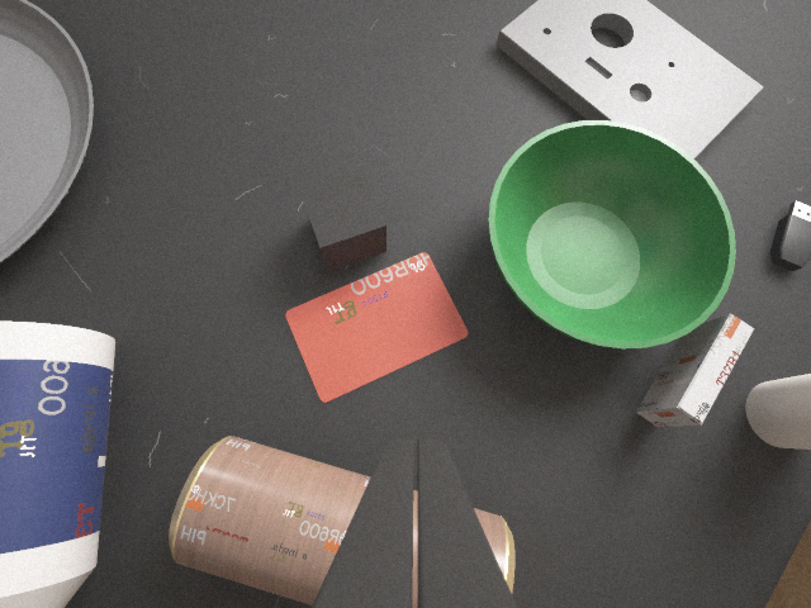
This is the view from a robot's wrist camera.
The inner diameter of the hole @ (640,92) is 1.4 cm.
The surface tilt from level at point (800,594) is 90 degrees.
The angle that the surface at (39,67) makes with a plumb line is 89 degrees.
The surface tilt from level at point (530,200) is 44 degrees.
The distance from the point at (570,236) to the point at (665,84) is 11.9 cm.
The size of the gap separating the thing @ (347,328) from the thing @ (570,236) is 3.3 cm.
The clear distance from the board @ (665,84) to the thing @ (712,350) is 9.0 cm.
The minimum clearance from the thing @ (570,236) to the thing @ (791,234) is 5.8 cm.
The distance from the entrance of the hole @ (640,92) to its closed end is 0.6 cm.
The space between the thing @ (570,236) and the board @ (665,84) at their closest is 2.3 cm.
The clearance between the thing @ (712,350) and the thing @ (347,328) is 9.6 cm.
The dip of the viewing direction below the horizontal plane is 74 degrees.
